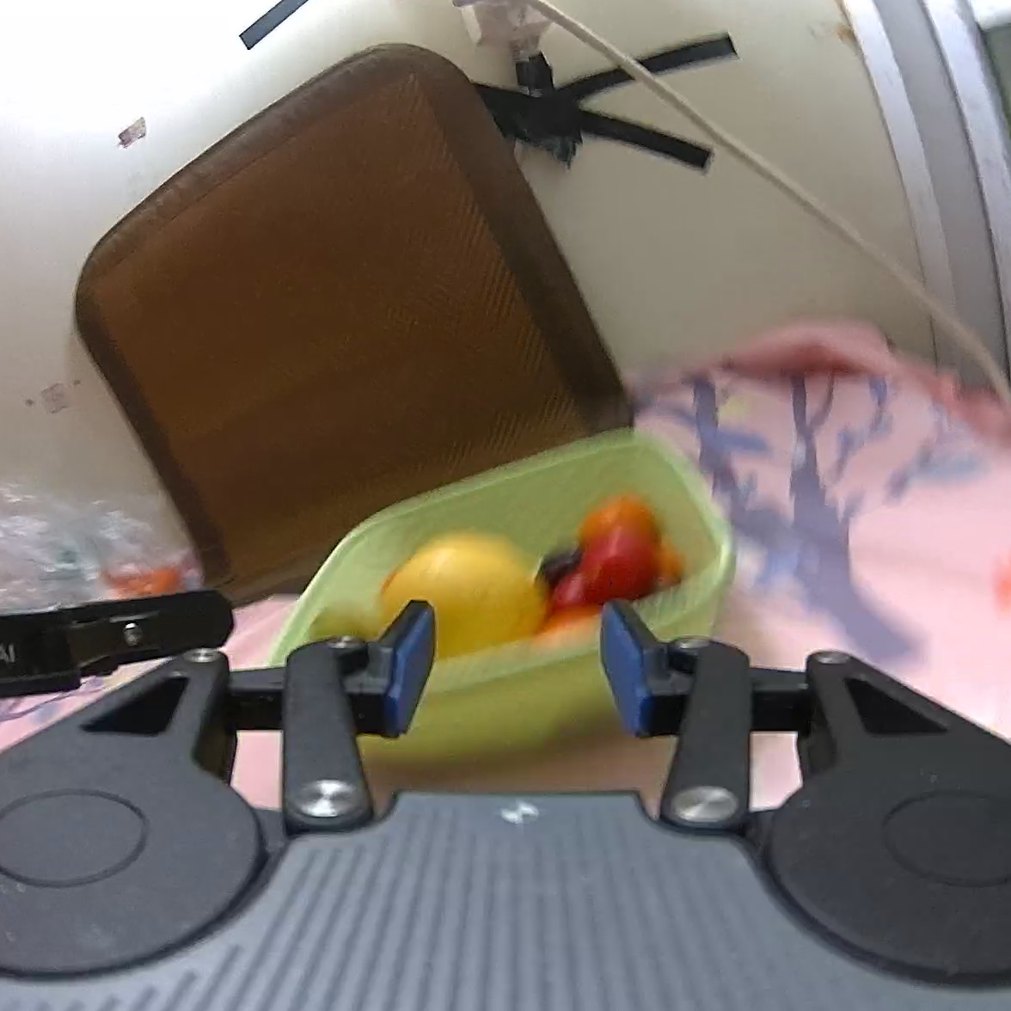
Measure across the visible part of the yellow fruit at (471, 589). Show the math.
Physical size ~ 5.8 cm
Opposite edges: (383, 612), (535, 574)
Size in the image = sqrt((535 - 383)**2 + (612 - 574)**2) = 157 px
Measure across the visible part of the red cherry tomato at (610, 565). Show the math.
Physical size ~ 3.0 cm
Opposite edges: (579, 570), (658, 559)
Size in the image = sqrt((658 - 579)**2 + (570 - 559)**2) = 80 px
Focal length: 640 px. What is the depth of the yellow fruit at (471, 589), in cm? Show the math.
Depth = focal length * physical size / size in the image = 640 * 5.8 / 157 = 23.6 cm
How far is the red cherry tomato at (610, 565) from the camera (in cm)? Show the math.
Depth = focal length * physical size / size in the image = 640 * 3.0 / 80 = 24.0 cm
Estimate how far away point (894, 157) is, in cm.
39.2
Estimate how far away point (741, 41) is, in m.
0.374
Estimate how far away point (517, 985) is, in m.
0.035
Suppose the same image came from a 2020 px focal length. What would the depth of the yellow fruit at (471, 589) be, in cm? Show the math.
Depth = focal length * physical size / size in the image = 2020 * 5.8 / 157 = 74.6 cm
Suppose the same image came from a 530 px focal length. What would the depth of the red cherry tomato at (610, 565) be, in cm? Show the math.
Depth = focal length * physical size / size in the image = 530 * 3.0 / 80 = 19.9 cm
